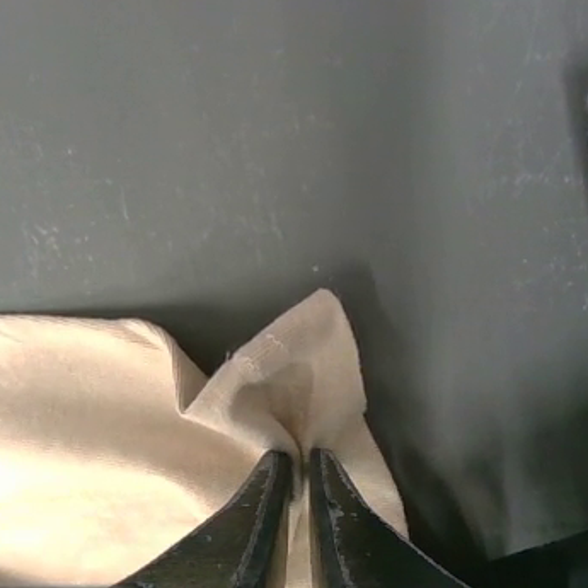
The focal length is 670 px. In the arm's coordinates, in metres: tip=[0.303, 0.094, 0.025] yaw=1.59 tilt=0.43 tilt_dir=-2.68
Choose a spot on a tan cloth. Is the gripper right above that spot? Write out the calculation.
Tan cloth: pixel (2, 447)
Going straight down, the gripper lands at: (305, 444)
Error right in the picture ~ -0.082 m
Error up in the picture ~ -0.013 m
Picture right, in the arm's axes = (cos(yaw), sin(yaw)) = (cos(1.59), sin(1.59)) = (-0.019, 1.000)
Picture up, in the arm's axes = (-sin(yaw), cos(yaw)) = (-1.000, -0.019)
Move = error right * picture right + error up * picture up = -0.082 * (-0.019, 1.000) + (-0.013) * (-1.000, -0.019) = (0.015, -0.082) m
New position = tip + move = (0.303, 0.094) + (0.015, -0.082) = (0.318, 0.012) m
Distance to move = sqrt(0.015**2 + (-0.082)**2) = 0.083 m
Lined up (within 0.02 m)? 0.083 >= 0.02, so no
